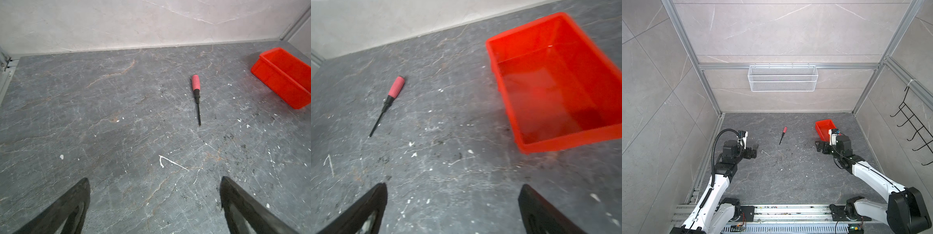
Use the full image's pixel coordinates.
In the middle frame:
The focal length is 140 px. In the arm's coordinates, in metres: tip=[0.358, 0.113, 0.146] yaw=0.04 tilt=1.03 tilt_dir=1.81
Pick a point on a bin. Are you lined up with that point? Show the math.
Bin: at (583, 141)
Going straight down, the gripper lands at: (480, 194)
Offset right in the picture ≈ 0.122 m
Offset up in the picture ≈ 0.042 m
Picture right, in the arm's axes = (cos(yaw), sin(yaw)) = (cos(0.04), sin(0.04)) = (0.999, 0.040)
Picture up, in the arm's axes = (-sin(yaw), cos(yaw)) = (-0.040, 0.999)
Move = offset right × picture right + offset up × picture up = 0.122 × (0.999, 0.040) + 0.042 × (-0.040, 0.999) = (0.120, 0.047) m
New position = tip + move = (0.358, 0.113) + (0.120, 0.047) = (0.478, 0.160) m
Length of the move = √(0.120² + 0.047²) = 0.129 m
Lined up (within 0.02 m)? 0.129 ≥ 0.02, so no
